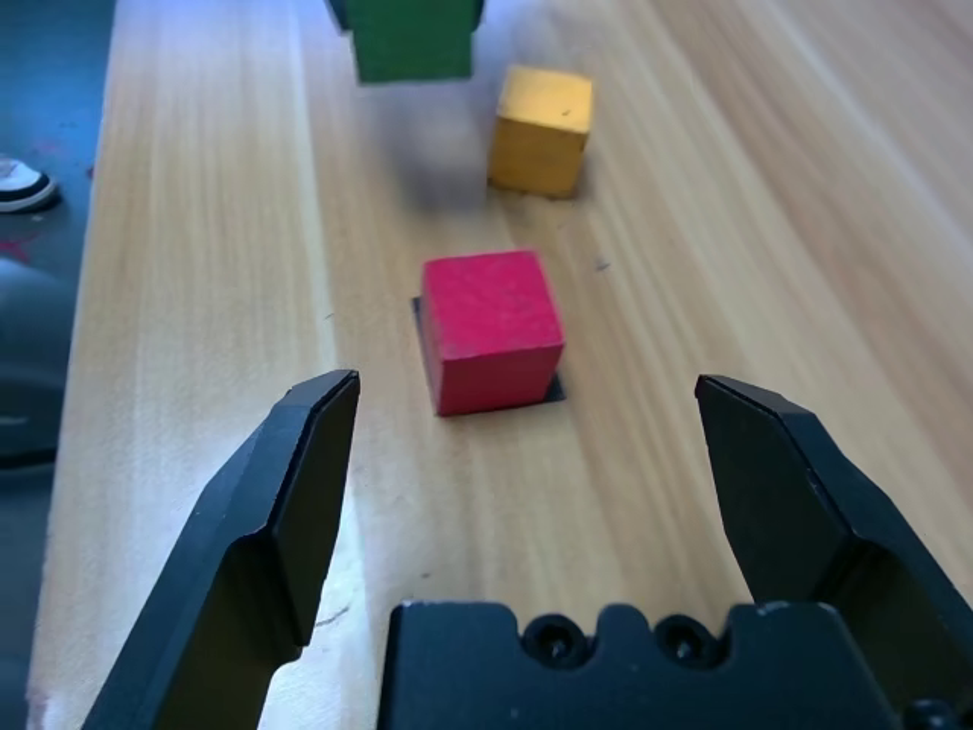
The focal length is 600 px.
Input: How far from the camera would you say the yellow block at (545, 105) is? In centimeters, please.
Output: 25.5 centimeters.
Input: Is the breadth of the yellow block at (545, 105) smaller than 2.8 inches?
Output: Yes.
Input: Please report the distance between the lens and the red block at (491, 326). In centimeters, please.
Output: 19.0 centimeters.
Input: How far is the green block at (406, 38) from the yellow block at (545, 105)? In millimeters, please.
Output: 79 millimeters.
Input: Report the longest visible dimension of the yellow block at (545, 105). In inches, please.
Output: 2.1 inches.
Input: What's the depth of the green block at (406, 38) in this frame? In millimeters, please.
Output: 195 millimeters.
